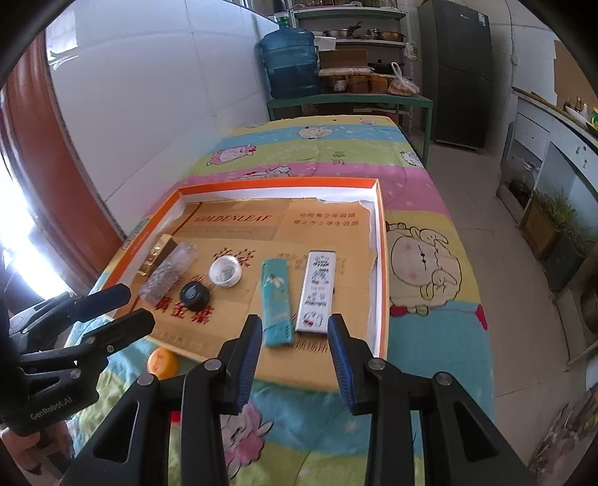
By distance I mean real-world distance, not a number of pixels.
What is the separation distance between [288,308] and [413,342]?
0.337 feet

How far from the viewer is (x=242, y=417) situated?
13.4 centimetres

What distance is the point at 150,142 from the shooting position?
0.350 m

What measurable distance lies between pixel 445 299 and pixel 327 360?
0.116 meters

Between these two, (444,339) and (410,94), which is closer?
(444,339)

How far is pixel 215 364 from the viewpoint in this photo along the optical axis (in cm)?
7.6

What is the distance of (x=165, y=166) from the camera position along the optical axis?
1.324ft

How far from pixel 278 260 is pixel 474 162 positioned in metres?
2.053

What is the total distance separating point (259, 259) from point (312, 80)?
107.3cm

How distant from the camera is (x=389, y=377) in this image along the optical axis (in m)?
0.068

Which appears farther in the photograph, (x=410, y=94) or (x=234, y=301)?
(x=410, y=94)

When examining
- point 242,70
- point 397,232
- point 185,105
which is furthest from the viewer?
point 242,70

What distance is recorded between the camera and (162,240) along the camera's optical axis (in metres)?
0.246

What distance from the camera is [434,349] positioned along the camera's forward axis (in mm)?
145

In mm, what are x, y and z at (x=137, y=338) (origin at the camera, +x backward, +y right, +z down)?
(-115, -101, 49)

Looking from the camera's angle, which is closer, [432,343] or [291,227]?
[432,343]

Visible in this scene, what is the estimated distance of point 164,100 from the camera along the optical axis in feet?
1.154

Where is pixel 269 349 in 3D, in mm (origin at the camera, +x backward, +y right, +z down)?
(-167, -21, 68)

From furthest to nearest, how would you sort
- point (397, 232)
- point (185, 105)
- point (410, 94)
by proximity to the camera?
1. point (410, 94)
2. point (185, 105)
3. point (397, 232)

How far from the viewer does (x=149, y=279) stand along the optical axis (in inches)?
8.24

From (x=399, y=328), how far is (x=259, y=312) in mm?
116

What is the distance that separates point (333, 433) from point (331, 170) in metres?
0.341

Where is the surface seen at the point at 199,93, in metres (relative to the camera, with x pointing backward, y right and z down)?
(-0.461, -0.263, -0.458)
